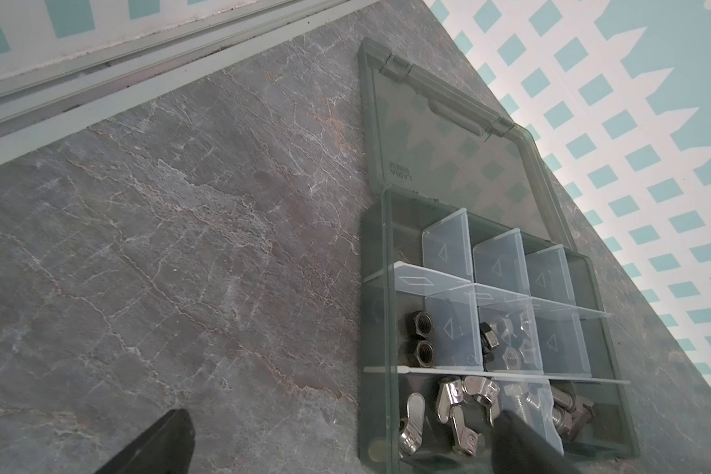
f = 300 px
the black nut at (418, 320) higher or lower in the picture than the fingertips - higher
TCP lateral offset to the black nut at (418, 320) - 7.3 cm to the right
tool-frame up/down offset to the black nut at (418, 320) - 7.9 cm down
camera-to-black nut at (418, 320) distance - 26.7 cm
